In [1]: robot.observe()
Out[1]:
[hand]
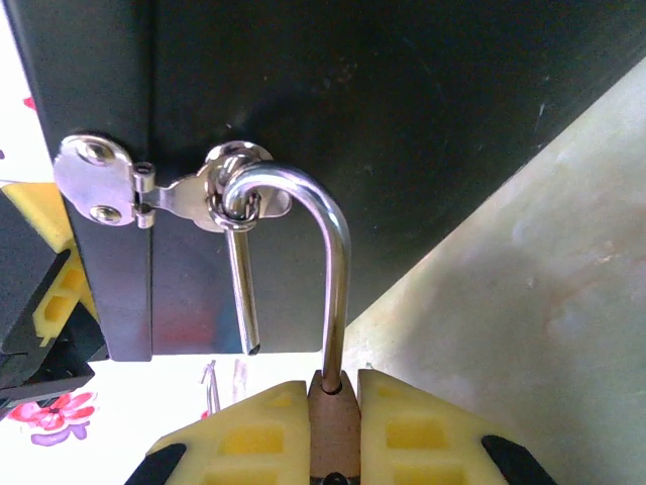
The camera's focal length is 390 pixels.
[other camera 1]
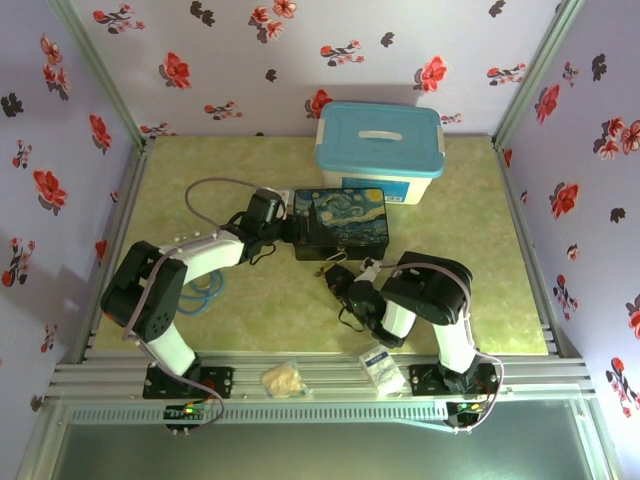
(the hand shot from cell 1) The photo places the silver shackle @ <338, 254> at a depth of 6.8 centimetres.
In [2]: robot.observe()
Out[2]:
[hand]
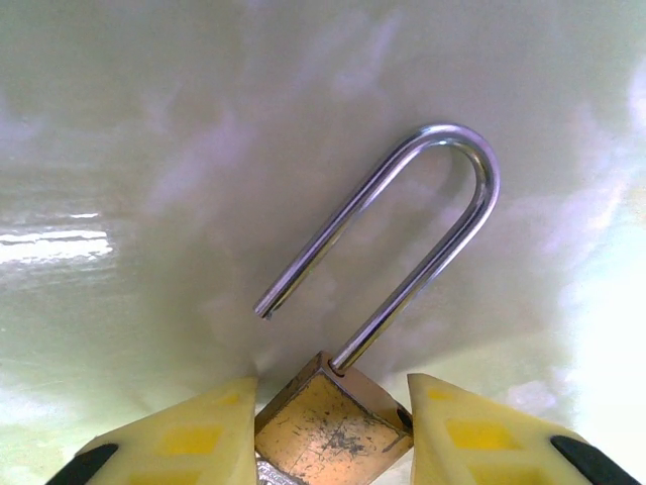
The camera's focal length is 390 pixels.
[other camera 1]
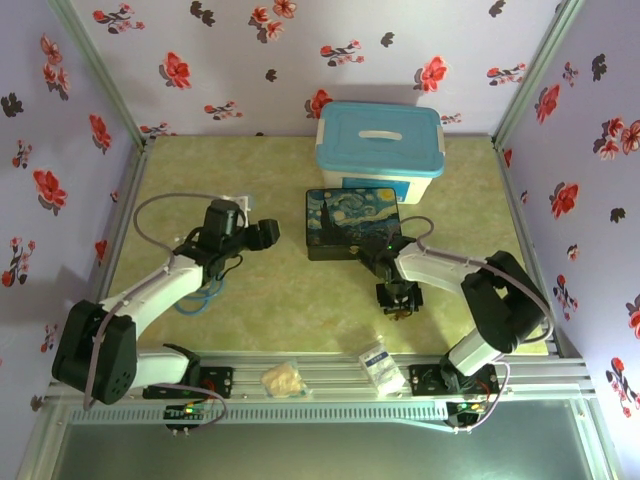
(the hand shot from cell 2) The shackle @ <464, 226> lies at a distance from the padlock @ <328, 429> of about 5.3 centimetres.
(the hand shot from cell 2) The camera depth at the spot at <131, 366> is 8.3 centimetres.
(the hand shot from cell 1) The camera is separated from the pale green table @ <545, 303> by 7.4 centimetres.
